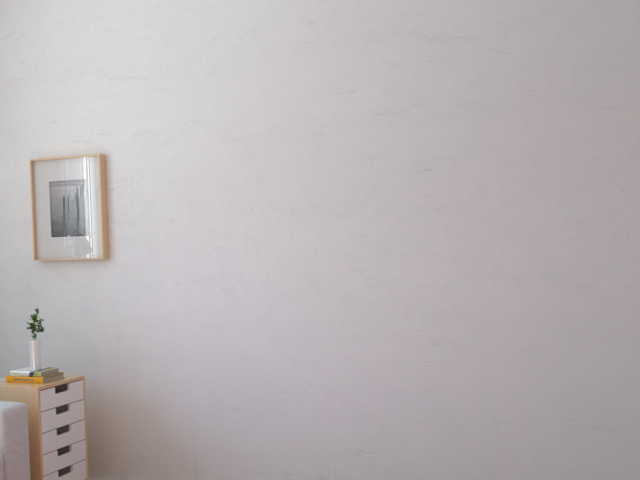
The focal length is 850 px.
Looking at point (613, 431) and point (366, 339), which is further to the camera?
point (366, 339)

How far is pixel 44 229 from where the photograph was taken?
4.30 m

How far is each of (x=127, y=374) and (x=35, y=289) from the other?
0.70m

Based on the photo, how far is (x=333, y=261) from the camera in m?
3.81

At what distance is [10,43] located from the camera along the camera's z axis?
14.5 ft

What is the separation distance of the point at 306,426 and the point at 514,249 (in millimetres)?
1229

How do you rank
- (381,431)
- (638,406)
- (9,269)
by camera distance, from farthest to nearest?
(9,269)
(381,431)
(638,406)

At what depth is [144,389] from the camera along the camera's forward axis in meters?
4.15

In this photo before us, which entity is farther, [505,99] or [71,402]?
[71,402]

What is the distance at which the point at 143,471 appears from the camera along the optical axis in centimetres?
416

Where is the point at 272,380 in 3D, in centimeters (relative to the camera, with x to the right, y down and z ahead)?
(-22, 65, 392)

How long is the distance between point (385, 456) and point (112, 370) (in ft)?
4.76

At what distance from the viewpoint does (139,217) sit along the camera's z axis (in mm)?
4154

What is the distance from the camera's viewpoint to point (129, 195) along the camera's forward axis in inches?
164

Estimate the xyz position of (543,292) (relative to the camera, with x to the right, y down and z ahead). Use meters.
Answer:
(0.91, 0.21, 3.50)

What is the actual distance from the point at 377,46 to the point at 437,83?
12.6 inches

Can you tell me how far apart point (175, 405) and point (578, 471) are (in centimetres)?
187

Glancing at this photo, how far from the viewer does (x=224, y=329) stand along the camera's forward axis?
3999 millimetres

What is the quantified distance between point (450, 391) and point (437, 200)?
0.82 metres

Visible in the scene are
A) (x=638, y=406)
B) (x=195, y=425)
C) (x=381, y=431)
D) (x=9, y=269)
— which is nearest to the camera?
(x=638, y=406)

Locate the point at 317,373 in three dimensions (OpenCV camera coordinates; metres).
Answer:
(-0.01, 0.61, 3.84)

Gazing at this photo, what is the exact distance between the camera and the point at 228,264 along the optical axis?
399cm

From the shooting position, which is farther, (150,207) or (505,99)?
(150,207)
